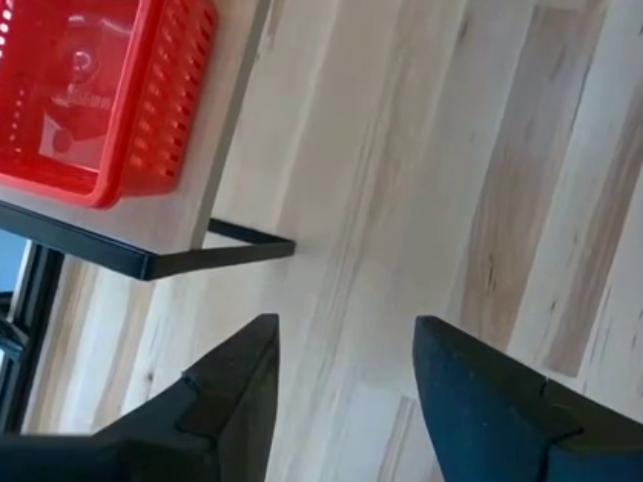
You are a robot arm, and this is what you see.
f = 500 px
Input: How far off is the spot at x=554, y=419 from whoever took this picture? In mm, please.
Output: 63 mm
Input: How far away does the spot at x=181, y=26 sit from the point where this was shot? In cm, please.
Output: 19.8 cm
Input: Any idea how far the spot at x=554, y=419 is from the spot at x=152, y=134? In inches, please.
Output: 7.0 in
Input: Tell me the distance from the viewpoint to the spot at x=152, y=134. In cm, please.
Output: 19.8 cm
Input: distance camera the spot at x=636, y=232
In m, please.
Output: 0.314 m
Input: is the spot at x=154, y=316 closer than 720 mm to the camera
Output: Yep
